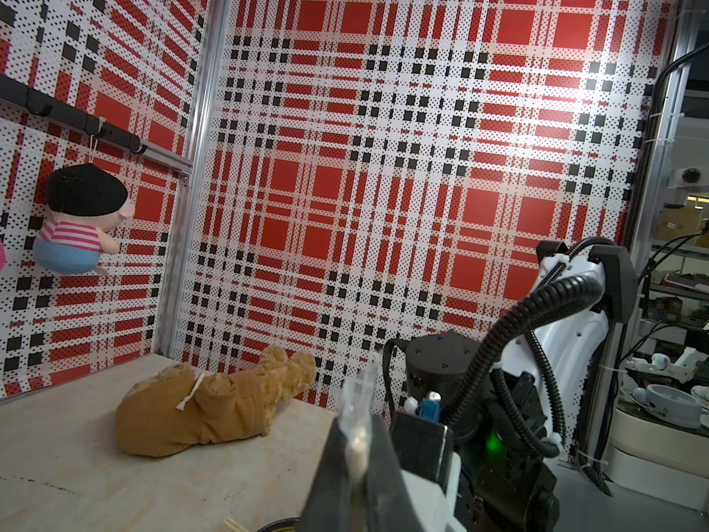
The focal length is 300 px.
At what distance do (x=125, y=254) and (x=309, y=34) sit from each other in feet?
2.165

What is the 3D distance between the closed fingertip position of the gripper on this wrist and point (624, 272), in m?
0.407

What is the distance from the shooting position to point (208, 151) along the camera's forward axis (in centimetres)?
79.7

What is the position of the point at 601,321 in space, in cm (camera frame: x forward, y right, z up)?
(37.2, 30.9, -6.5)

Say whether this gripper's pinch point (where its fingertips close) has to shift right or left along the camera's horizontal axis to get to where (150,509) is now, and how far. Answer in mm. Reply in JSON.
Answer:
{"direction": "left", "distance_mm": 243}

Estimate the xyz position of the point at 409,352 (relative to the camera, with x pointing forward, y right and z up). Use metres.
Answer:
(0.258, 0.048, -0.069)

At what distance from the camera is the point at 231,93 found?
78.4 cm

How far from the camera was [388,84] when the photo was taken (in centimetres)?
70.8

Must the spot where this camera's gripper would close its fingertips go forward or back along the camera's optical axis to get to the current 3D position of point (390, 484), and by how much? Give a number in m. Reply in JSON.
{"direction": "back", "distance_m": 0.029}

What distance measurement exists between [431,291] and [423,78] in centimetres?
46.3

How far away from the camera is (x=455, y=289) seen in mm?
682

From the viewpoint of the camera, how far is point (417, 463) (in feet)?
0.460

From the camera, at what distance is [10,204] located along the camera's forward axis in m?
0.477

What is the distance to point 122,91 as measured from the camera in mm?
595

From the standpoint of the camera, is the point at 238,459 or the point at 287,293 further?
the point at 287,293

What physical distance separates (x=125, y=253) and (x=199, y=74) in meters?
0.461

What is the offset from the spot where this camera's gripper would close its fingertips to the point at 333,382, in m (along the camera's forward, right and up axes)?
(0.648, -0.052, -0.221)

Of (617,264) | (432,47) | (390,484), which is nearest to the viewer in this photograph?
(390,484)

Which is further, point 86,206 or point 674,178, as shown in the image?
point 674,178

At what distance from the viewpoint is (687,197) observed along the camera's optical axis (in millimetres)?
565

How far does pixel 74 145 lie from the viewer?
538mm

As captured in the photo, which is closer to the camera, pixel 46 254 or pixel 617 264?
pixel 617 264

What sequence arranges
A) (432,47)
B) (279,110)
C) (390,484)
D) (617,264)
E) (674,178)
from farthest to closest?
(279,110), (432,47), (674,178), (617,264), (390,484)

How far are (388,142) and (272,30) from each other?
418 mm

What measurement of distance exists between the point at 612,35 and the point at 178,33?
952 millimetres

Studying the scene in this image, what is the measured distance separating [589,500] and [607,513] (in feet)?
0.090

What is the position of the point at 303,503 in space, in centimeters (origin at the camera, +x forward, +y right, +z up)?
(42.1, -7.1, -31.1)
